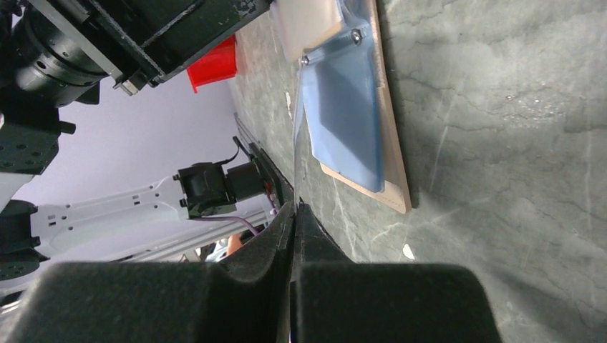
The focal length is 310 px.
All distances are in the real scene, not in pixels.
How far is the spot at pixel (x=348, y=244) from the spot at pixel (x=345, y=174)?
I get 105 mm.
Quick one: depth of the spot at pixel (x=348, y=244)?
About 255 mm.
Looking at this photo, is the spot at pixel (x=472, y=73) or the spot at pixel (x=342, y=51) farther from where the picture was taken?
The spot at pixel (x=342, y=51) is the farther one.
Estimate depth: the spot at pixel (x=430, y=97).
108 mm from the camera.
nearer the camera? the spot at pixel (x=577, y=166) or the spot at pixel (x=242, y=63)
The spot at pixel (x=577, y=166) is closer to the camera.
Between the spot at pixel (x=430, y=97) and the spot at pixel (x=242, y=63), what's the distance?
I get 402 mm.
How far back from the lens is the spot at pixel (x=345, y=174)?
168 mm, roughly.
